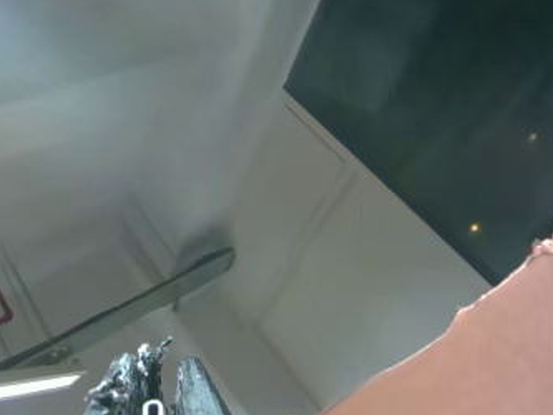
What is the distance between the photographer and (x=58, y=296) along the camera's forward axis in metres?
3.81

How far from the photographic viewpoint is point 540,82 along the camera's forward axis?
2583mm

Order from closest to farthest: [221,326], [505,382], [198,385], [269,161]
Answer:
1. [198,385]
2. [505,382]
3. [269,161]
4. [221,326]

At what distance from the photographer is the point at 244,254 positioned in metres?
4.47

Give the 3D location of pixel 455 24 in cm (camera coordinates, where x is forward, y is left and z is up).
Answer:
(271.4, -83.2, 87.3)

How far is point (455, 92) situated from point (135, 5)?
1.62 metres

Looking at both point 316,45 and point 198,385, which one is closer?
point 198,385

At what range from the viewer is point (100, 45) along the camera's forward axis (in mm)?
2325

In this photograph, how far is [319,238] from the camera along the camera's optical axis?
379.2cm

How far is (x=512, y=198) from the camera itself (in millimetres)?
2879

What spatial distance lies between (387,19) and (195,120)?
1242 mm

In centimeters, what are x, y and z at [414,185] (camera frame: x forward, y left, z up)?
(322.0, -75.1, 13.0)

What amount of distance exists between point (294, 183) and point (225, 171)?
62.4cm

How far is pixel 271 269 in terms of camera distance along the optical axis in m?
4.30

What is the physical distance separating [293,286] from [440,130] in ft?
5.60

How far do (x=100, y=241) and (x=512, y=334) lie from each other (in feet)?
11.43

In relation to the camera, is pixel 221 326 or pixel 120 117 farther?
pixel 221 326

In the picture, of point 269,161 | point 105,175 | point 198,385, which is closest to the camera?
point 198,385

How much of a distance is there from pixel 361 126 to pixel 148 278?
2149mm

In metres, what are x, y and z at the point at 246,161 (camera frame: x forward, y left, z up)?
(4.124, 0.237, 0.348)

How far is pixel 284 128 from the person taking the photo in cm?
364.5

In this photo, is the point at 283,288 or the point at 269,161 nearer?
the point at 269,161

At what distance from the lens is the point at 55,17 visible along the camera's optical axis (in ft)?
6.65
